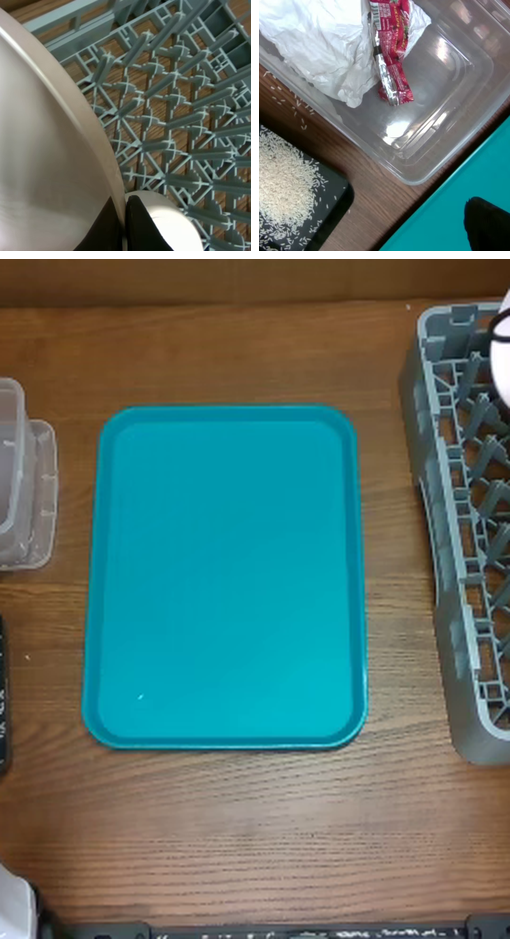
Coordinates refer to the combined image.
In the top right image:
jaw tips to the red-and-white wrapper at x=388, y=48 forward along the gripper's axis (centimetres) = 20.7
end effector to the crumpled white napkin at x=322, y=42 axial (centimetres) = 22.3
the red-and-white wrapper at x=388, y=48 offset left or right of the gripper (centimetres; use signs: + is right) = +3.6
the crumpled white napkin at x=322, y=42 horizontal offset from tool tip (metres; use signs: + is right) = -0.043
